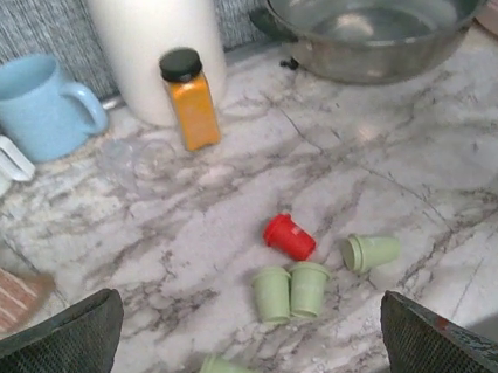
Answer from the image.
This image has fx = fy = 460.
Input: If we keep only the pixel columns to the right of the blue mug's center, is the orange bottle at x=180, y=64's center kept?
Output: Yes
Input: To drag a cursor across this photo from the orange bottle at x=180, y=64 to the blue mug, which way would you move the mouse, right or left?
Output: Left
